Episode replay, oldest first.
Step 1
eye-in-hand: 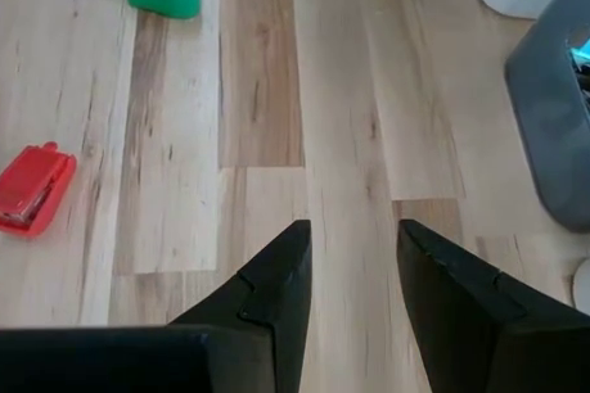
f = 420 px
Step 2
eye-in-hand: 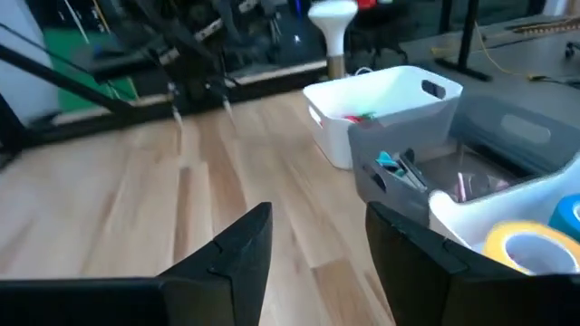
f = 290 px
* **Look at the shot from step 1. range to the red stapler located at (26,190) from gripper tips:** 13.8 cm
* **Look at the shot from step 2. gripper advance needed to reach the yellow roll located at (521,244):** 8.4 cm
